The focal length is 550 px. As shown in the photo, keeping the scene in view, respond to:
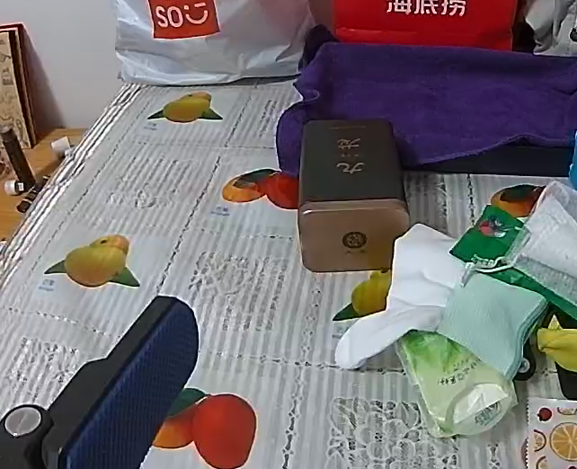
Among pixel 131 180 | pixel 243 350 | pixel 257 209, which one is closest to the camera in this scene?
pixel 243 350

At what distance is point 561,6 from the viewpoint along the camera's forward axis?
576mm

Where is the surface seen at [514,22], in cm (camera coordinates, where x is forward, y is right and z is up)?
(59.7, 27.1, 25.9)

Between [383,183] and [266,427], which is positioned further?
[383,183]

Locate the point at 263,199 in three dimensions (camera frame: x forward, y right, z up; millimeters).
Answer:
(503, -23, 31)

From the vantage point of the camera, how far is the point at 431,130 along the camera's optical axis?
549mm

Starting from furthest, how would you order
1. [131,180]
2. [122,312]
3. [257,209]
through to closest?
[131,180] → [257,209] → [122,312]

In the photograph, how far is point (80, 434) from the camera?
3.06 inches

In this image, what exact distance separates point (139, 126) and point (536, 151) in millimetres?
425

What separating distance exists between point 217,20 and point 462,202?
331 mm

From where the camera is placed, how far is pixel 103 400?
0.278 ft

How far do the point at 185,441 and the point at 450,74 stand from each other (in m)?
0.512

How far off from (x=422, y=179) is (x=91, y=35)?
0.622 m

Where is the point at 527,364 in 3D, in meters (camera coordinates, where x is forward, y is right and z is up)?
(0.325, 0.147, -0.088)

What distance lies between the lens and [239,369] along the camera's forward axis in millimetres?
372

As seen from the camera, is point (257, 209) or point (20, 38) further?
point (20, 38)

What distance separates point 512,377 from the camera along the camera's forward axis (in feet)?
1.006

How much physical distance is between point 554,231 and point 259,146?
1.069 feet

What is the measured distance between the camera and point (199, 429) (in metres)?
0.341

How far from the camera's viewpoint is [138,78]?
2.224ft

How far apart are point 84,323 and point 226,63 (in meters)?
0.355

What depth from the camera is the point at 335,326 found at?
39.0 centimetres

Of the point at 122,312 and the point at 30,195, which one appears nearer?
the point at 122,312
